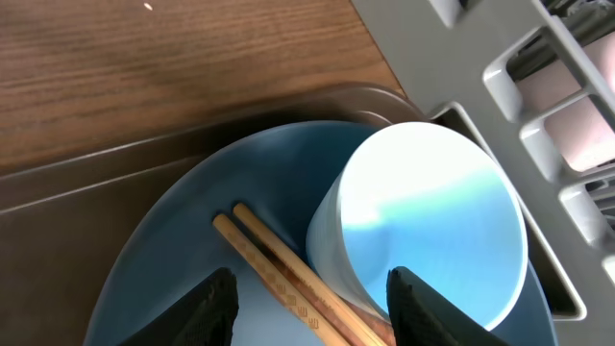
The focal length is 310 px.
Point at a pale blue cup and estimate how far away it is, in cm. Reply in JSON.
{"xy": [419, 211], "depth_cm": 15.7}
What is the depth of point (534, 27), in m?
0.153
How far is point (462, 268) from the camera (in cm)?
12.8
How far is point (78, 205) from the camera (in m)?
0.161
